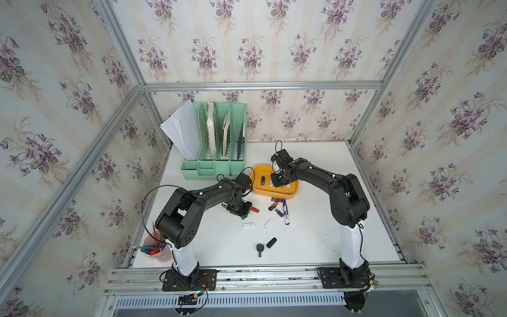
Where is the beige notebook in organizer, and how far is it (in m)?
(226, 122), 1.027 m
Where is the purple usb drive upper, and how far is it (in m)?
(278, 212), 0.927 m
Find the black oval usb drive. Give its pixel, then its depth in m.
(271, 242), 0.835 m
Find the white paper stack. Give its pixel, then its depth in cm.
(182, 127), 96.5 cm
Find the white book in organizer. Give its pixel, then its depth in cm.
(212, 143), 104.4 cm
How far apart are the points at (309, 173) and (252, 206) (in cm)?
39.5
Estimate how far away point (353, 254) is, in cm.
61.5
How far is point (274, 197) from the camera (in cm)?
96.2
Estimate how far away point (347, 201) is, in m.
0.543
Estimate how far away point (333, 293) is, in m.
0.726
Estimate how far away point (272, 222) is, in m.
0.894
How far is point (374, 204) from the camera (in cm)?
97.7
